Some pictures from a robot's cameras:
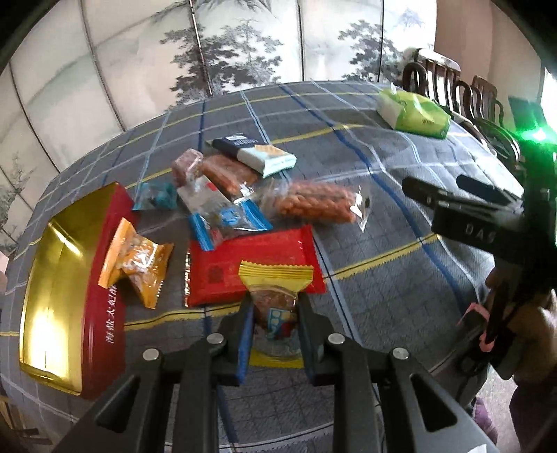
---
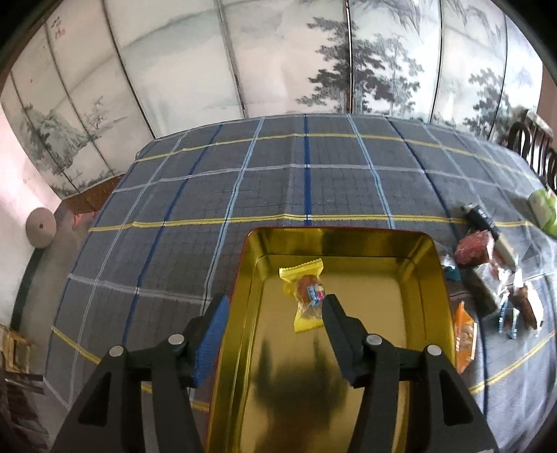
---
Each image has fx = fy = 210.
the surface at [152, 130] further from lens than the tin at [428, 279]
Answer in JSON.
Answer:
{"answer": true}
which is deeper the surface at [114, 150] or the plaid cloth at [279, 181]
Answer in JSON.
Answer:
{"answer": "surface at [114, 150]"}
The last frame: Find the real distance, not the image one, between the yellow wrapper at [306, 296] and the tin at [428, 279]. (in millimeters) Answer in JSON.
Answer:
{"answer_mm": 118}
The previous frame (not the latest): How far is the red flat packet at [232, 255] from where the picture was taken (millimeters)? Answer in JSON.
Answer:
{"answer_mm": 169}
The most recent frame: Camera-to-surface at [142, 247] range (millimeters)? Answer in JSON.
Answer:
{"answer_mm": 265}
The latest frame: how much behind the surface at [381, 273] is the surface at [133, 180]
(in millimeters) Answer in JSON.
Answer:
{"answer_mm": 186}
